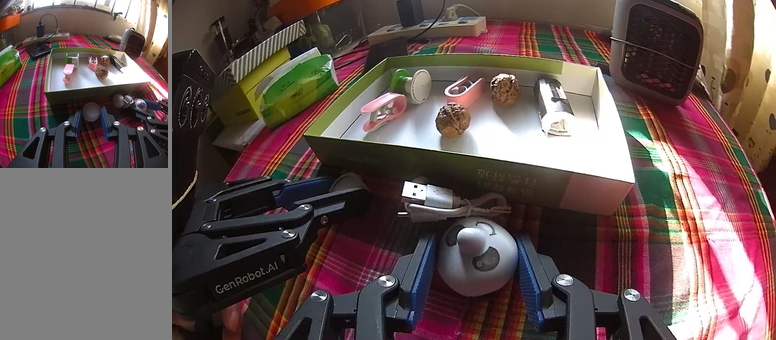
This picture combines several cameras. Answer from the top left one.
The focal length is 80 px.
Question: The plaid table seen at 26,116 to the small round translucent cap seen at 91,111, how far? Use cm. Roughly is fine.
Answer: approximately 11 centimeters

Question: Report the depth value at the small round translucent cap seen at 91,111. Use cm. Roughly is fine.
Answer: approximately 11 centimeters

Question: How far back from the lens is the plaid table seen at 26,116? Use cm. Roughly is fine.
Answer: approximately 10 centimeters

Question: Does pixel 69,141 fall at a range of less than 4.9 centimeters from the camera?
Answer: no

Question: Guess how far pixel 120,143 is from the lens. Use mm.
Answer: approximately 46 millimeters

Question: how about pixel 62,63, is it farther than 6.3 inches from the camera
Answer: yes

